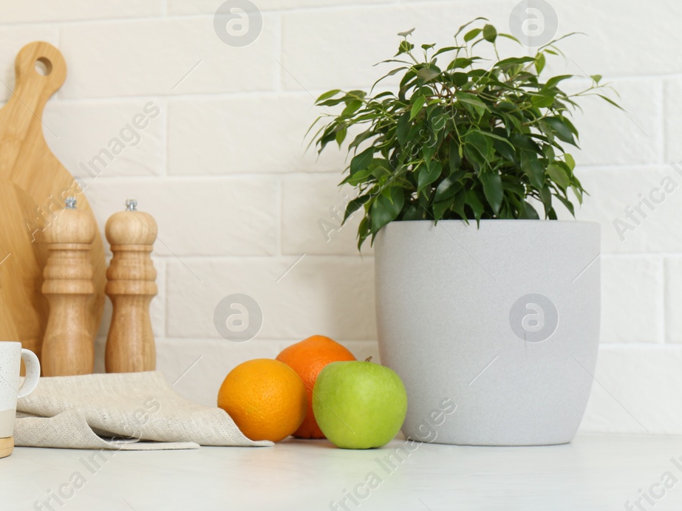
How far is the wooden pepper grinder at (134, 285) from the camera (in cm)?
243.7
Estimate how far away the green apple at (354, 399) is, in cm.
219.6
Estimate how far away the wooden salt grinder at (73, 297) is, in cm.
242.1
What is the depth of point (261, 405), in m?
2.24
